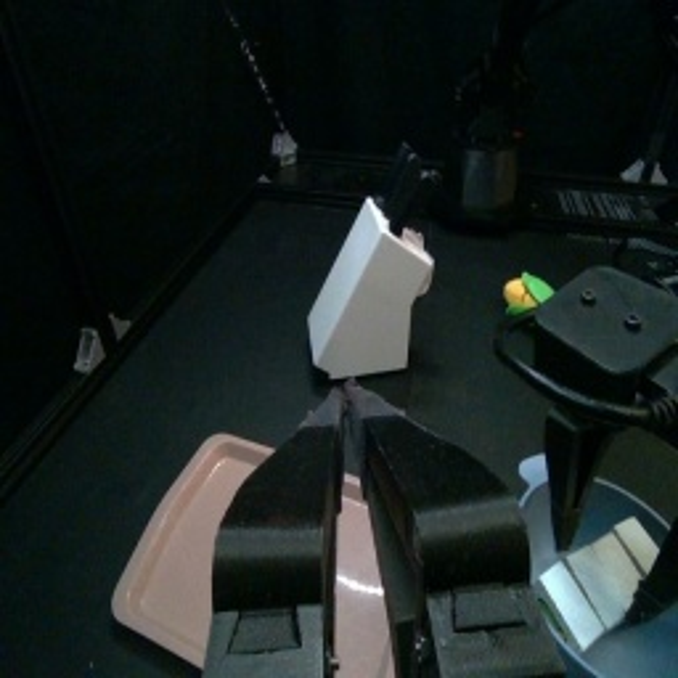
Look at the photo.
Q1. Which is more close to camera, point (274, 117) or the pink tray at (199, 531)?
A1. pink tray at (199, 531)

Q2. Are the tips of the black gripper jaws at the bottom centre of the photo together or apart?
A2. Together

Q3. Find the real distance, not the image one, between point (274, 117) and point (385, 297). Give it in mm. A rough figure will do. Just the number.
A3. 643

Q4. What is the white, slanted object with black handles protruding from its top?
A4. A knife block

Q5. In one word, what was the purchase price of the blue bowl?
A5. Indeterminable

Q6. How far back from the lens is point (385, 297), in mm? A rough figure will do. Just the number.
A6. 469

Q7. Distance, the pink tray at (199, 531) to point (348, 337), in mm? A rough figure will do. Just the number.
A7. 219

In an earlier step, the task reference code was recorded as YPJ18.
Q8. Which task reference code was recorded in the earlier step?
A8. The recorded task reference code was YPJ18.

